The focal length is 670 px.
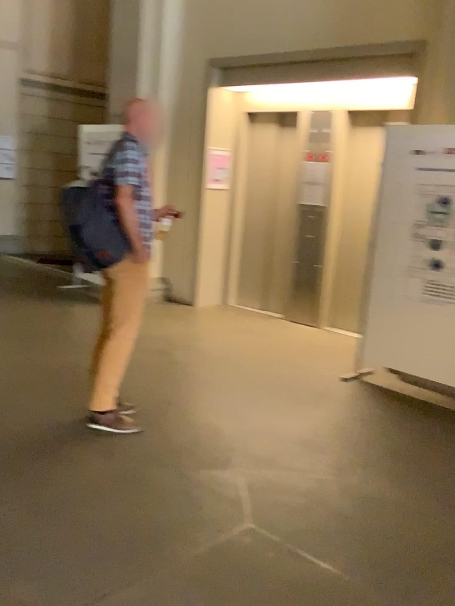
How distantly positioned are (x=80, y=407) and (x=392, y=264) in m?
2.45

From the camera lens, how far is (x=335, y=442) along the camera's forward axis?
3925 mm

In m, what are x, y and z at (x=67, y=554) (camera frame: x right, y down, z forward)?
(-0.61, 0.96, 2.61)

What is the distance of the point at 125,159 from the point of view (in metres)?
3.63

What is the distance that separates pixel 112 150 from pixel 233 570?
87.6 inches

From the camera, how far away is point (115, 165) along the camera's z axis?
11.8 ft

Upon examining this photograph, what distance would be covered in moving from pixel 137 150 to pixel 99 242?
0.57m

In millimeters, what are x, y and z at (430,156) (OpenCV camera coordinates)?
(1438, -1039, 4765)

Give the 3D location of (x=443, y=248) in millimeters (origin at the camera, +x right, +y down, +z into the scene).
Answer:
(1504, -380, 4712)

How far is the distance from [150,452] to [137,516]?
0.67m

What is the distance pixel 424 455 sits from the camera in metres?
3.85

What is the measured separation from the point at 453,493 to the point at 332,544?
892 millimetres

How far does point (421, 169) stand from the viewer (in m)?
4.84

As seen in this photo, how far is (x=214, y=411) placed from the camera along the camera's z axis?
4.29m

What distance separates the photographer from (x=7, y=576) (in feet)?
8.00

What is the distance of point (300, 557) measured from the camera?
8.94ft

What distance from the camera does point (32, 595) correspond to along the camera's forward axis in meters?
2.35
